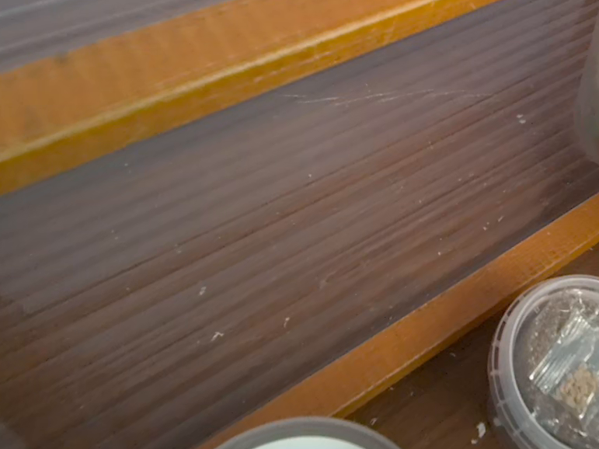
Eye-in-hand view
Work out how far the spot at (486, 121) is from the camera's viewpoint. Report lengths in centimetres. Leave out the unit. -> 29.0
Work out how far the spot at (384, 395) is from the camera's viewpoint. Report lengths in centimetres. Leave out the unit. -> 24.1
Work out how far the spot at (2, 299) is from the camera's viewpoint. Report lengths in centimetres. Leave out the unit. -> 27.9
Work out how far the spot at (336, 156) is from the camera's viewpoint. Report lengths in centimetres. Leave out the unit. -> 29.3
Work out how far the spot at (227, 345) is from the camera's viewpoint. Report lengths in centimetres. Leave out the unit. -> 25.7
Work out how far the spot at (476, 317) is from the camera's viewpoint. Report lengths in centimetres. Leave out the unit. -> 22.9
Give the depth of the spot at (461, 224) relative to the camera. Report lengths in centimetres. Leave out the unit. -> 26.8
